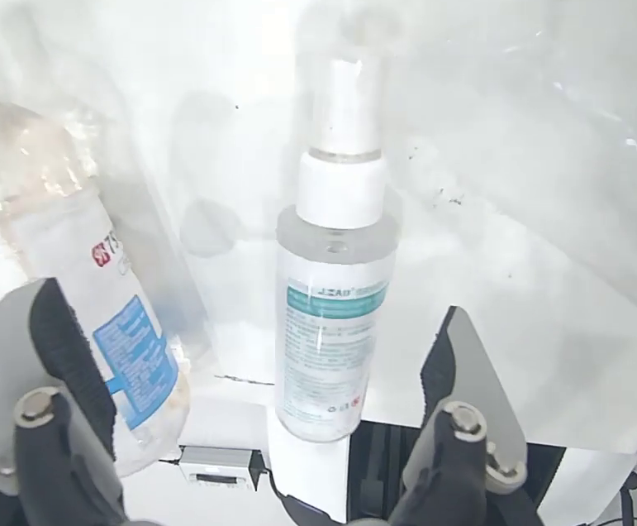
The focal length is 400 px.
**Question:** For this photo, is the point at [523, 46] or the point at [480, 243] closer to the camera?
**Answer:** The point at [523, 46]

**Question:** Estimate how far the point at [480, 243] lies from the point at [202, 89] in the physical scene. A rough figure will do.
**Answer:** 11cm

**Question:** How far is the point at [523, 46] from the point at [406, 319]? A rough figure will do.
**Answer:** 10cm

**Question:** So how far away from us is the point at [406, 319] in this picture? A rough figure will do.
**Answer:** 18cm

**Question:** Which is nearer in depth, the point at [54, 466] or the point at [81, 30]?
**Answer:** The point at [54, 466]

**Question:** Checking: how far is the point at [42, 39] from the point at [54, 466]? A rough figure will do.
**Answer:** 14cm

